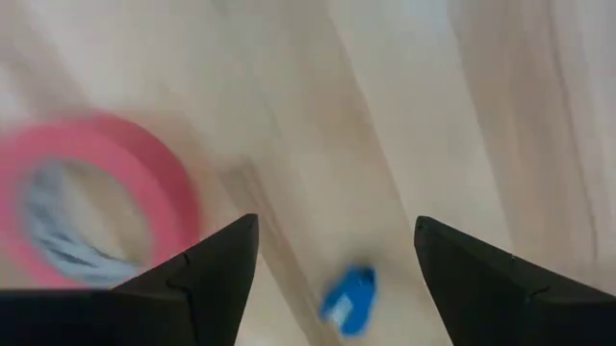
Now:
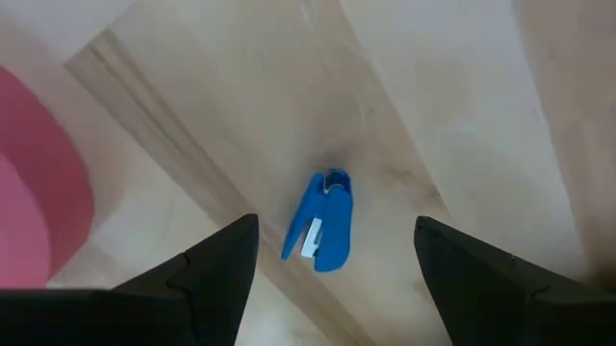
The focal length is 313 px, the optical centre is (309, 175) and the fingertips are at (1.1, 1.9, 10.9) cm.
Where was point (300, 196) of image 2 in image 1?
[338, 280]
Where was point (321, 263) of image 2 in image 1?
[347, 328]
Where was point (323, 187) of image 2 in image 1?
[358, 279]
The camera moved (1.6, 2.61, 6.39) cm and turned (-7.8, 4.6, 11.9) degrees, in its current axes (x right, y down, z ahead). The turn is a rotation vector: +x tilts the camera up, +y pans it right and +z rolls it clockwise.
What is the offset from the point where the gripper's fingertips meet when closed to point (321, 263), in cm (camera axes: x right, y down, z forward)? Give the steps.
Same point in image 1: (347, 328)
Lens distortion: small
Corrected for the turn = (347, 328) rotated by (7.8, -4.6, -11.9) degrees = (345, 270)
Disparity in x = 345 − 321 = 24 px
Pixels from centre = 345 − 309 = 36 px
Depth = (focal length × move right − pixels from centre × move ahead) ÷ disparity = (313 × 1.6 − 36 × 6.39) ÷ 24 = (500.8 − 230.04) ÷ 24 = 270.76 ÷ 24 = 11.3 cm
Right of the camera = (x − centre x) × depth ÷ focal length = (321 − 309) × 11.3 ÷ 313 = 0.4 cm
Down from the camera = (y − centre y) × depth ÷ focal length = (263 − 175) × 11.3 ÷ 313 = 3.2 cm
Offset = (right, down, depth) − fingertips = (0.4, 3.2, 11.3) − (1.1, 1.9, 10.9) = (-0.7, 1.3, 0.4) cm
If I closed now, would that point be between the fingertips? maybe
